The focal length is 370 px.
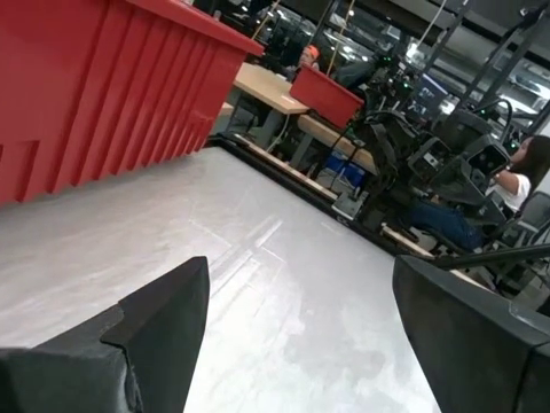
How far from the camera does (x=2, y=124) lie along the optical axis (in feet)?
0.840

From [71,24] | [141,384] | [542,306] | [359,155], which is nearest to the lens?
[141,384]

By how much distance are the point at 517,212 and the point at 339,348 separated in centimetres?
39.5

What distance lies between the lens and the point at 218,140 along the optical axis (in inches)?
33.21

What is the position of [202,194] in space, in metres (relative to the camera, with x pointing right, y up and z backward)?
(-0.114, 0.019, -0.576)

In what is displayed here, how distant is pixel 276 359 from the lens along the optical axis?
33.8 centimetres

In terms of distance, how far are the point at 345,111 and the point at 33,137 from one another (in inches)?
87.36

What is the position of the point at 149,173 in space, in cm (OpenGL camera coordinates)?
(-18.9, 4.9, -55.2)

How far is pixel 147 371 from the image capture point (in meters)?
0.065

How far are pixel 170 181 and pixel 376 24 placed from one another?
17.409ft

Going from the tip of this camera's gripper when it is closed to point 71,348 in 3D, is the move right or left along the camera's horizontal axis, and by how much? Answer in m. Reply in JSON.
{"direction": "left", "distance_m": 0.040}

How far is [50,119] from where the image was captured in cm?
29.7

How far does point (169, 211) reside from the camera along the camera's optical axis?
0.479 meters

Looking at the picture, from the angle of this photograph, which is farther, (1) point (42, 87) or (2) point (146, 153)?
(2) point (146, 153)

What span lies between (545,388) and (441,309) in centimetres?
2.7

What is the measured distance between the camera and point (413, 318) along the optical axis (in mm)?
95

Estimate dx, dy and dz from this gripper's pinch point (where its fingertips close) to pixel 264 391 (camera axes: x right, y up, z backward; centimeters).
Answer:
(-1.7, -13.1, -19.0)

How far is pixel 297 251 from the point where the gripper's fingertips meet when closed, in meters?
0.450

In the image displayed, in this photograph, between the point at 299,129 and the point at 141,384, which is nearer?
the point at 141,384

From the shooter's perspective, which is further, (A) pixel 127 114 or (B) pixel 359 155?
(B) pixel 359 155

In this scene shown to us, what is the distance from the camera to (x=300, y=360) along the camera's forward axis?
13.87 inches

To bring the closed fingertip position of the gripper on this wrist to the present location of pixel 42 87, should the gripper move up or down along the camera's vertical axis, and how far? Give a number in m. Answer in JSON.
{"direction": "up", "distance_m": 0.109}

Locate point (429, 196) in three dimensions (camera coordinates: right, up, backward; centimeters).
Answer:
(30.0, 1.9, -72.9)

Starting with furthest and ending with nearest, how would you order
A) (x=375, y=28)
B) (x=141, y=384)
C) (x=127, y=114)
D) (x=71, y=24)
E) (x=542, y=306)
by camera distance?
(x=375, y=28) > (x=542, y=306) > (x=127, y=114) > (x=71, y=24) > (x=141, y=384)

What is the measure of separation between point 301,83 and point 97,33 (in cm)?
226.6

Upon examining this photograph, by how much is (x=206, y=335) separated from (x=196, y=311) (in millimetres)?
249

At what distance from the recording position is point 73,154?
0.347m
